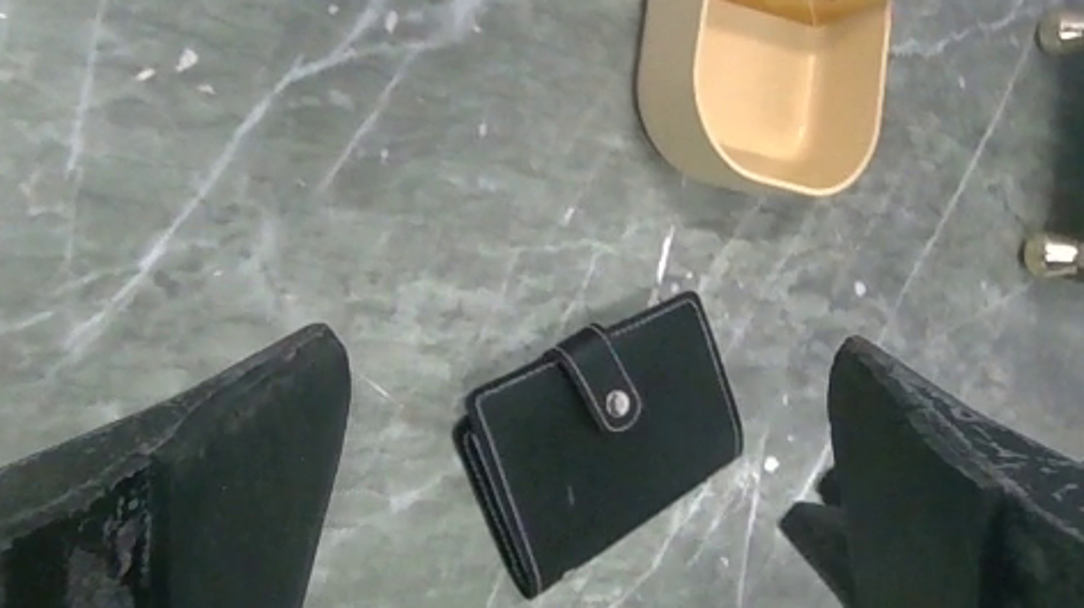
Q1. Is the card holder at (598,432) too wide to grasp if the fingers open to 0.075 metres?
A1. Yes.

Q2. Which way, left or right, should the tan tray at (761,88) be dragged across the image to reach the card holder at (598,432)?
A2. Left.

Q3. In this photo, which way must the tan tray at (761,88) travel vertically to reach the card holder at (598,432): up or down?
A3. Down.

